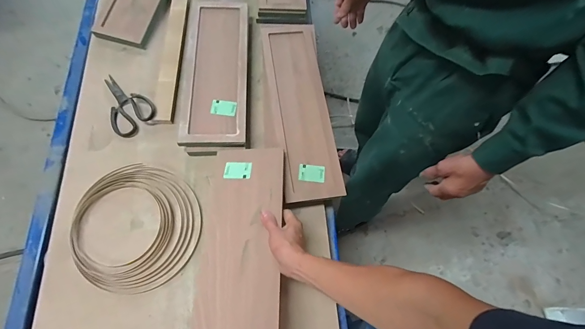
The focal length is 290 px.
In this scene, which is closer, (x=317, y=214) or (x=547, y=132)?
(x=547, y=132)

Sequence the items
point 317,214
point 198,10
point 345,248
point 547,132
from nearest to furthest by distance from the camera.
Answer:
point 547,132 → point 317,214 → point 198,10 → point 345,248

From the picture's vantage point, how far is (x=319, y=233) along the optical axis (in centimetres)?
67.0

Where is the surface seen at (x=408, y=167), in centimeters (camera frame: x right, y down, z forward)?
(27.0, 0.8, 67.8)

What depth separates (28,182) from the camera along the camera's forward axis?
4.260 ft

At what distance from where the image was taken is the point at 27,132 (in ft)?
4.601

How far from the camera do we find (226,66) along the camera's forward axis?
0.772 meters

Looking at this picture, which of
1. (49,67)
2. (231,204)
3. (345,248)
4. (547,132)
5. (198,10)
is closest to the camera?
(547,132)

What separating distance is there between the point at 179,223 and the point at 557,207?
5.582ft

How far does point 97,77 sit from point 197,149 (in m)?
0.362

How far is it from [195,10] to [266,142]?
1.542ft

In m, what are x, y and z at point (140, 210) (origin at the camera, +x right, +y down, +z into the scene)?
(-0.346, 0.105, 0.662)

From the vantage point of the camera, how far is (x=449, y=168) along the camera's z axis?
0.552 metres

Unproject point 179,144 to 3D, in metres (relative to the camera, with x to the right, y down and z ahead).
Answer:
(-0.270, -0.048, 0.697)

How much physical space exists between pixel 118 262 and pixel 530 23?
0.831 m

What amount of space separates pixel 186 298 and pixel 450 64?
67.0 centimetres

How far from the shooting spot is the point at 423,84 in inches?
21.50

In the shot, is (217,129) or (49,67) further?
(49,67)

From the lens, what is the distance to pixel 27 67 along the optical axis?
60.92 inches

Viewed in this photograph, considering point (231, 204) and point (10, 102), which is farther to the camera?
point (10, 102)

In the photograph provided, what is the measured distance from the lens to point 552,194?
1418mm

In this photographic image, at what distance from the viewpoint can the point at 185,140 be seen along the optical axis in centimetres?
68.1

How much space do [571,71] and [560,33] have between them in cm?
6.0
